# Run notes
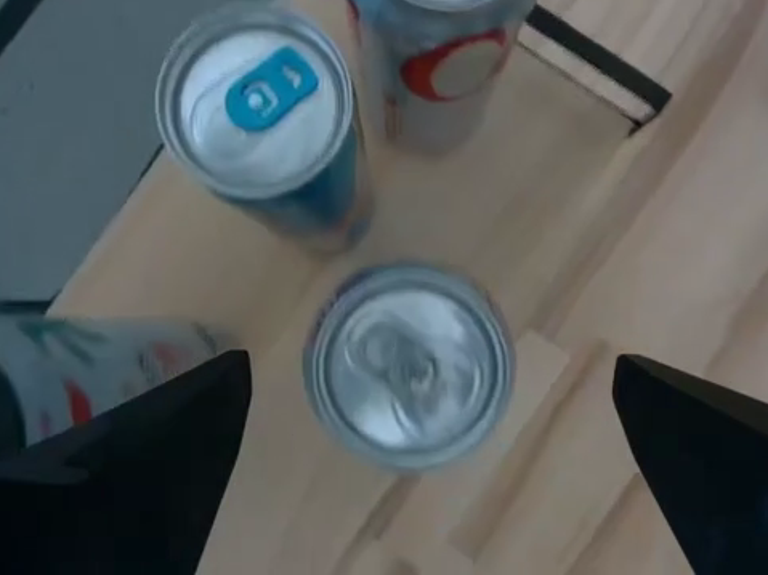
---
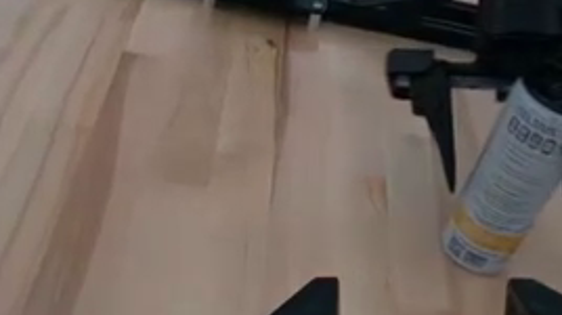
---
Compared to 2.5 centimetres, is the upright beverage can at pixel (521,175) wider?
yes
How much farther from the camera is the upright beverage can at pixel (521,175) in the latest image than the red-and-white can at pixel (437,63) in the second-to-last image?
29.2 centimetres
